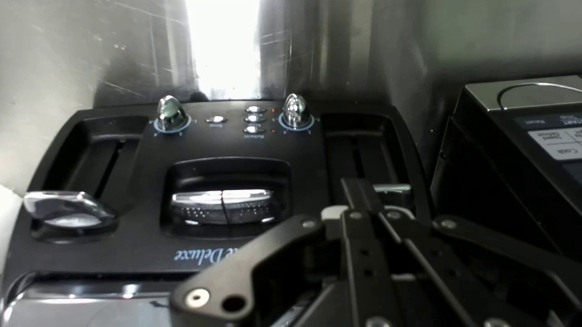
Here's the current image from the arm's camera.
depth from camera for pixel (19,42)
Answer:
0.243 m
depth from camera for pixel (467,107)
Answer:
0.253 m
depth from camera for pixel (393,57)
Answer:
0.265 m
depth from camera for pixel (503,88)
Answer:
0.249 m
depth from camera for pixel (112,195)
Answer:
0.216 m
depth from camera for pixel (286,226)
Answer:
0.118 m
